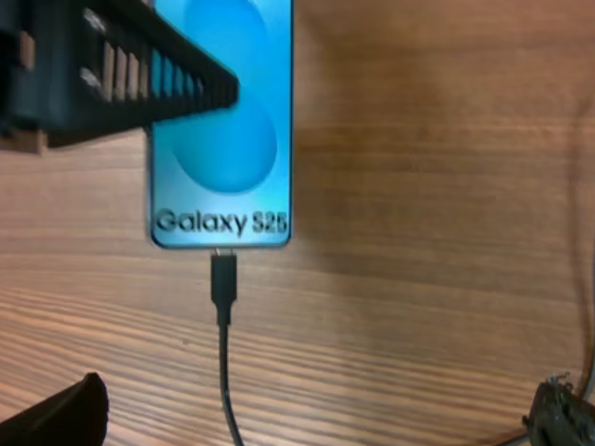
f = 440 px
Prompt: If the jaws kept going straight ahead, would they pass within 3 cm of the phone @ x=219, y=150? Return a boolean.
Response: False

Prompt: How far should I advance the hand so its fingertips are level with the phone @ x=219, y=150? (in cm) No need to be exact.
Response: 13 cm

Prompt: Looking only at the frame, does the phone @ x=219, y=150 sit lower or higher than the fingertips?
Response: Higher

